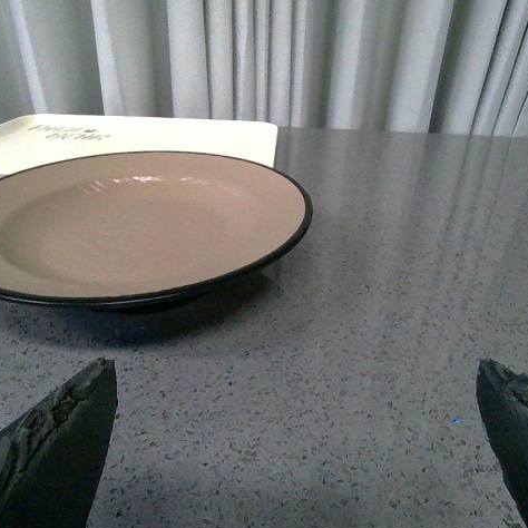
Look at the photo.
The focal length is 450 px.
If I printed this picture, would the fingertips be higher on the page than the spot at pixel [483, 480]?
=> Yes
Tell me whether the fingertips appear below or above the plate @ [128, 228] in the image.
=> Below
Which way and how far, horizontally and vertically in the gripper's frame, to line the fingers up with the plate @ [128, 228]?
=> 9.7 cm to the left, 6.3 cm down
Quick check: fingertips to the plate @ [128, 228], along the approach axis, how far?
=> Roughly 21.6 cm
